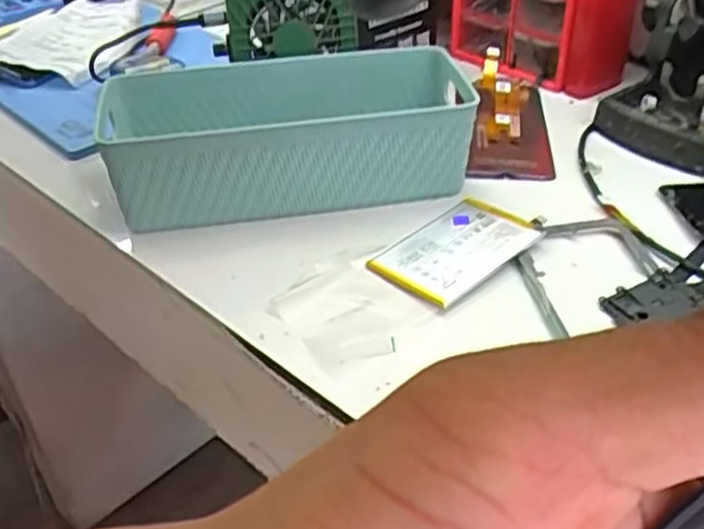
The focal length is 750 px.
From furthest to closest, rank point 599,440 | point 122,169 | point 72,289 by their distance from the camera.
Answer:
1. point 72,289
2. point 122,169
3. point 599,440

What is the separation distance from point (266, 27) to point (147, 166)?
0.622ft

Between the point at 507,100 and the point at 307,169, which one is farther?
the point at 507,100

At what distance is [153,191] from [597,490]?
0.420 meters

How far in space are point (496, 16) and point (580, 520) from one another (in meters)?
0.649

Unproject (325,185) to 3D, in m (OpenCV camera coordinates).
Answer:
(-0.018, -0.052, 0.495)

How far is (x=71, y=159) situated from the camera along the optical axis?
560 millimetres

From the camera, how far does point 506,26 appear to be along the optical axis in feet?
2.177

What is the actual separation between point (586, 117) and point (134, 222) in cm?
34.6

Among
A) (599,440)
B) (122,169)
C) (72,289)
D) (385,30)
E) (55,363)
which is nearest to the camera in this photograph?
(599,440)

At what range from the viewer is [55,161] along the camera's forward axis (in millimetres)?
563

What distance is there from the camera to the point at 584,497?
0.300ft

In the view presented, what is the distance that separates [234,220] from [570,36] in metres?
0.319

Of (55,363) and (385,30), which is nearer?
(385,30)

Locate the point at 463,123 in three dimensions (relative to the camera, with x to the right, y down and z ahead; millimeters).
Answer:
(72, -90, 480)

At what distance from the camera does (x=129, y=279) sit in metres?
0.484

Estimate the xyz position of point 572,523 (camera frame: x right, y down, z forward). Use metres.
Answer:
(0.027, 0.031, 0.092)

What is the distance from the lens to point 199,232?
497 mm

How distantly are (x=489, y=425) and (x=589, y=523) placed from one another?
1.9 centimetres

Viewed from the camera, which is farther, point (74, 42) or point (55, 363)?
point (55, 363)

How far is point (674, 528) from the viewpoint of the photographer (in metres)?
0.101

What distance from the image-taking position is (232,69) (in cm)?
51.4

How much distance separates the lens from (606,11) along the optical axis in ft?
1.948
